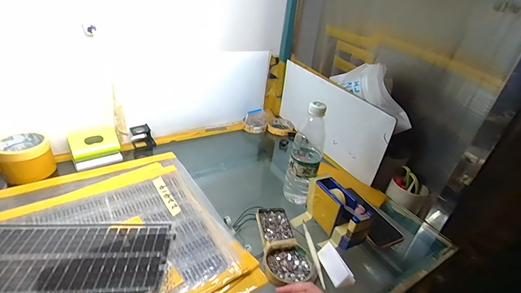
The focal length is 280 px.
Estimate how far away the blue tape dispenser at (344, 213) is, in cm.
54.8
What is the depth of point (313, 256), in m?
0.503
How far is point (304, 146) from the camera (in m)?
0.557
